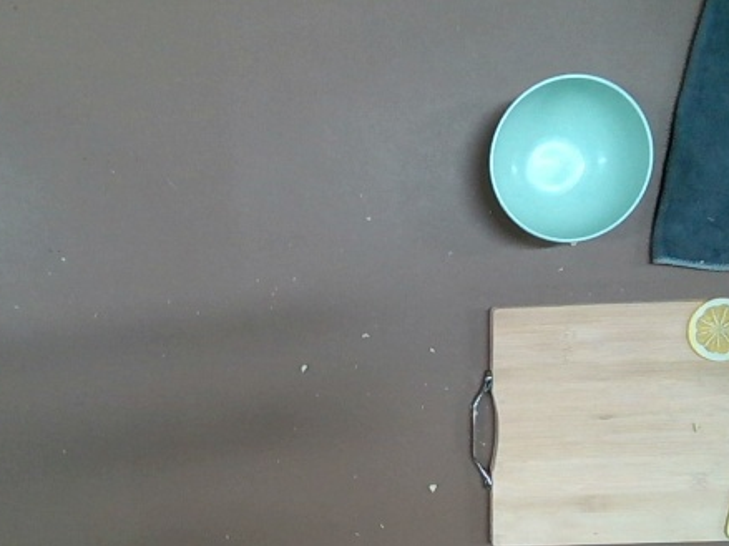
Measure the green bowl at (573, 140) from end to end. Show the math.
True size: about 13.5 cm
Edges: (572, 75), (572, 241)
Size in the image = 241 - 75 = 166 px
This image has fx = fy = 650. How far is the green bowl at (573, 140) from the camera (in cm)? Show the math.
Distance from the camera = focal length * true size / size in the image = 650 * 13.5 / 166 = 52.9 cm
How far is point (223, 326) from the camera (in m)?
0.608
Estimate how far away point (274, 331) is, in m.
0.608
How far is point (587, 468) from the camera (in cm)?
61.3
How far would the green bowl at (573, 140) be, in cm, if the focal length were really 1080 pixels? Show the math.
Distance from the camera = focal length * true size / size in the image = 1080 * 13.5 / 166 = 87.8 cm
